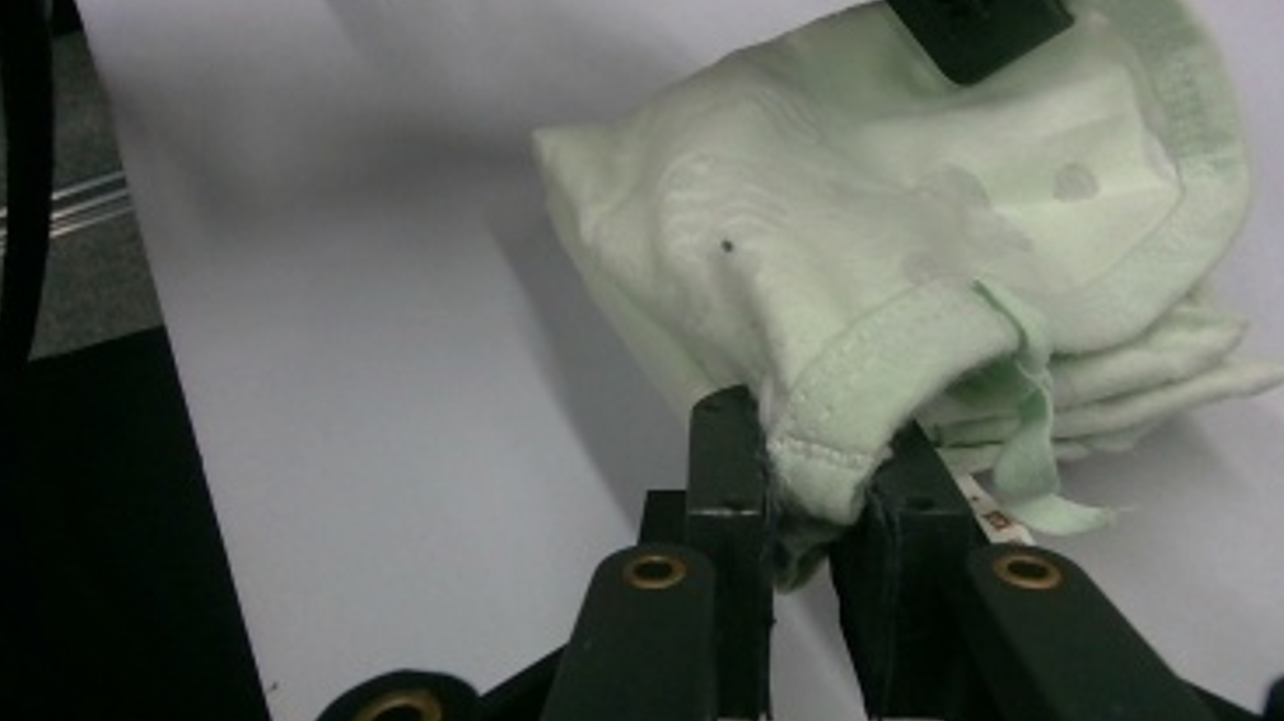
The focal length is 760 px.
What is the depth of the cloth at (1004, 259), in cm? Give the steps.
Actual span ≈ 9.8 cm
Opposite edges: (628, 344), (1246, 206)
Span in the image = sqrt((1246 - 628)^2 + (344 - 206)^2) = 633 px
Depth = focal length * actual span / span in the image = 760 * 9.8 / 633 = 11.8 cm
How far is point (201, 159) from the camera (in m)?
0.20
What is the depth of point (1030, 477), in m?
0.11
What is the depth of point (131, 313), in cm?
99.9
